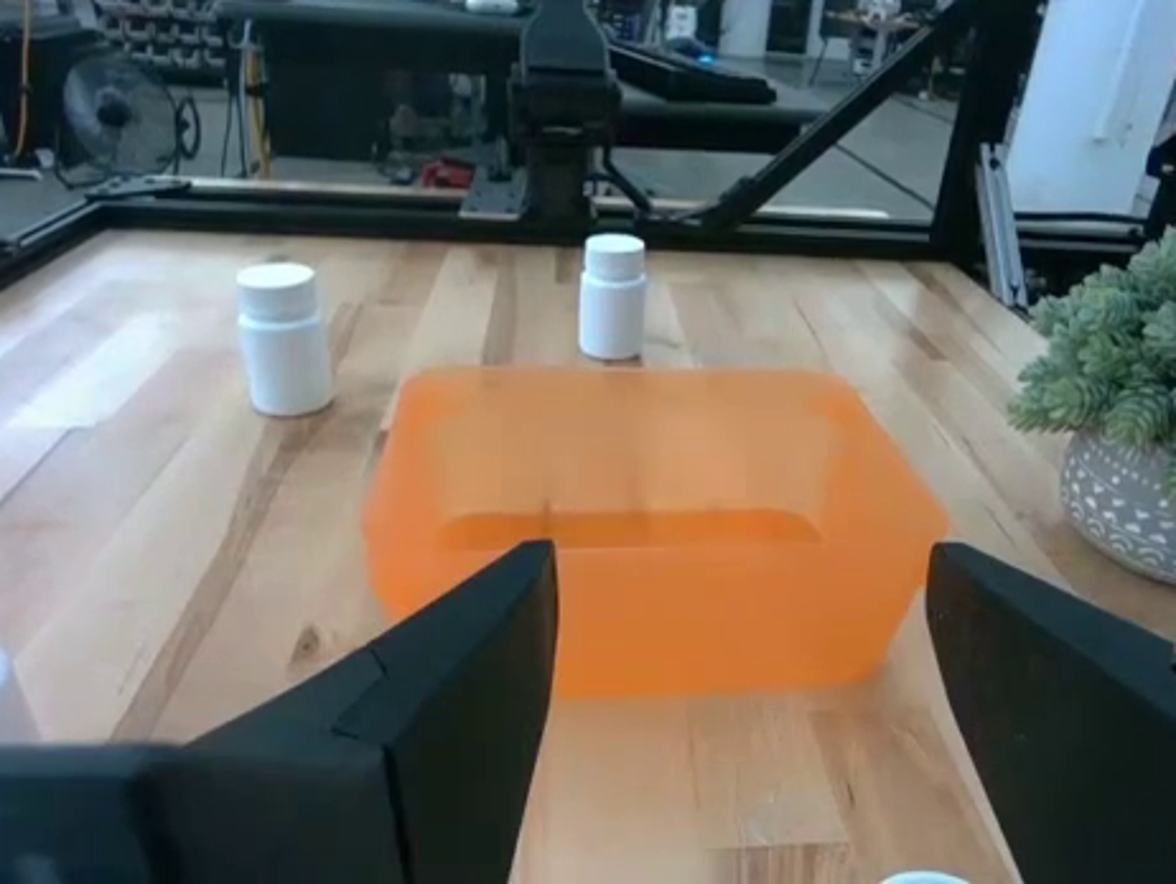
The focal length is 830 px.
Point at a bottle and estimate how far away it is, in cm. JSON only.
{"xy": [283, 324], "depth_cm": 41.1}
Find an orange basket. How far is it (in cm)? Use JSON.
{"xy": [724, 492], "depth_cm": 37.7}
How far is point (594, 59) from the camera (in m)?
0.629
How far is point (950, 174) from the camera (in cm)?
72.8
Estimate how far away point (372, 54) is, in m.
0.932
